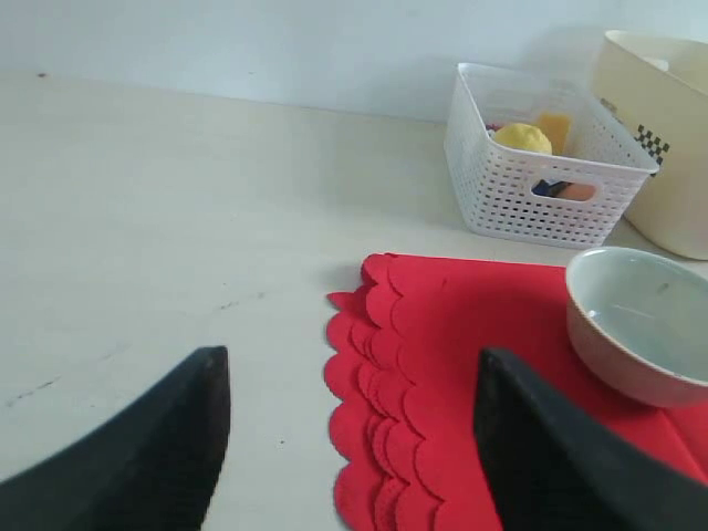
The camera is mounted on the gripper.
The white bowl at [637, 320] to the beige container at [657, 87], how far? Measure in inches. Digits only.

9.1

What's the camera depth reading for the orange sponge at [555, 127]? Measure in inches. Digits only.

22.3

